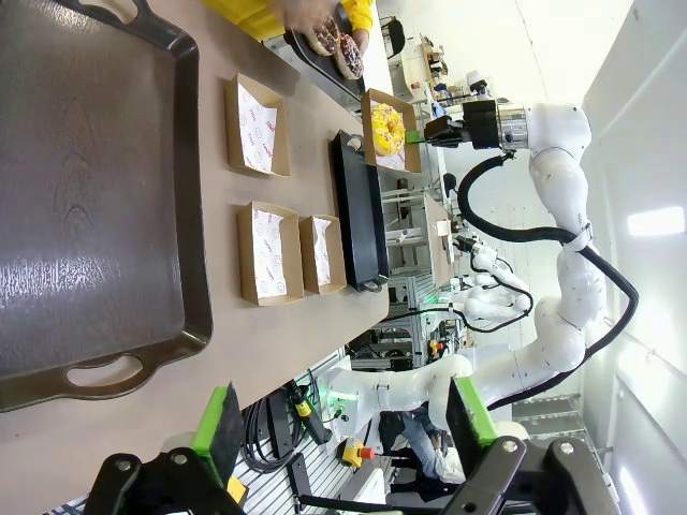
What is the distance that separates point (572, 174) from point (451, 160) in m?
3.87

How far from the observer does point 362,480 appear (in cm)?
111.4

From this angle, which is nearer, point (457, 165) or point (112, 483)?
point (112, 483)

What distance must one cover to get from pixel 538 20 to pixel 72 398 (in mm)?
5529

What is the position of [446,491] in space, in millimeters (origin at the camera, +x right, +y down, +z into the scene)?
(830, 1852, 2690)

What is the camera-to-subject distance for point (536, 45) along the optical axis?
4010mm

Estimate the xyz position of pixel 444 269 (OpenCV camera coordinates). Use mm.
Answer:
(737, 52, 2754)

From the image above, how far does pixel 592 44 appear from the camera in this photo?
325.7cm

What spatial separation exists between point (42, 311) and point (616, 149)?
3626 mm

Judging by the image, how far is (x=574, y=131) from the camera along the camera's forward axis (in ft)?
1.89

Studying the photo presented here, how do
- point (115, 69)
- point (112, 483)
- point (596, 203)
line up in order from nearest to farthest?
point (112, 483), point (115, 69), point (596, 203)

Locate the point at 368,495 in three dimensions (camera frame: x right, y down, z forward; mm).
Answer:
(83, 758, 1112)

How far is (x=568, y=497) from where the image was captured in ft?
0.23

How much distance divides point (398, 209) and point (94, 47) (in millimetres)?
4291

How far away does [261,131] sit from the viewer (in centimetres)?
60.0

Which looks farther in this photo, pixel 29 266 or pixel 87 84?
pixel 87 84

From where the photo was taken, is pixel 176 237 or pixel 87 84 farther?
pixel 176 237

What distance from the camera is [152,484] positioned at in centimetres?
8.3

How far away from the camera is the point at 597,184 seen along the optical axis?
323.1 centimetres

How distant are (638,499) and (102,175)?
3.85 metres

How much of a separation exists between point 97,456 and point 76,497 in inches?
1.86

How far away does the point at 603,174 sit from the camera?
3026mm

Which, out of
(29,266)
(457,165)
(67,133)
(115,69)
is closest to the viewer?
(29,266)
